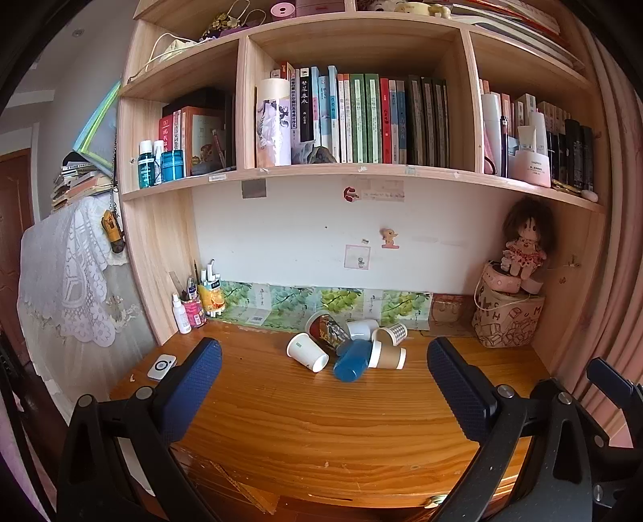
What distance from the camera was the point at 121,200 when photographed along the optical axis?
46.5 centimetres

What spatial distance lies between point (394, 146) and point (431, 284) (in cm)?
42.8

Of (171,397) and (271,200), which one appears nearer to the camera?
(171,397)

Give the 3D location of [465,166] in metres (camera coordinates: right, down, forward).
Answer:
(0.249, -0.178, 0.349)

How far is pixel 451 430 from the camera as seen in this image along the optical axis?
36.2 cm

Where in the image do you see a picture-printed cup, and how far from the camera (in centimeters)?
[326, 327], 62.8 centimeters

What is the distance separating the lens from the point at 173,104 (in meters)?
0.506

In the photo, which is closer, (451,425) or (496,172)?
(496,172)

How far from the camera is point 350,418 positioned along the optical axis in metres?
0.429

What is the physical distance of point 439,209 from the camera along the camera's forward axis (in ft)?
2.029

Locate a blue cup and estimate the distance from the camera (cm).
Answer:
(352, 361), 52.7 cm

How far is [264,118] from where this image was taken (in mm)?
367

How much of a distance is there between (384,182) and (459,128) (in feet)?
0.960

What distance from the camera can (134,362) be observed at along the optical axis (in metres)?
0.588

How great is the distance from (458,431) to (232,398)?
48.8cm

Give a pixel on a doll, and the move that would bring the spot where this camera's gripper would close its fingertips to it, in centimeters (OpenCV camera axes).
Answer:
[525, 253], offset (55.1, -7.6, 36.9)

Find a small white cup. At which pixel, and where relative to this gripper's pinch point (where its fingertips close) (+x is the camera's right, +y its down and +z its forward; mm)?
[362, 329], offset (110, 129, 516)

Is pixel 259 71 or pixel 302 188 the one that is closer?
pixel 259 71

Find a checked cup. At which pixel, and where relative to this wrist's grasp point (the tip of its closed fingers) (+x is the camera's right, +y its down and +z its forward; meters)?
(390, 333), offset (0.177, 0.131, 0.469)

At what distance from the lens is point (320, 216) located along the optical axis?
697 millimetres

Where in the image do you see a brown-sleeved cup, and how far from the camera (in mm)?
(389, 354), 535 mm

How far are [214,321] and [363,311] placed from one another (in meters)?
0.503

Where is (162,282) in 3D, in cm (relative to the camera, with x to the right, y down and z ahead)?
(-48.6, 4.3, 64.0)
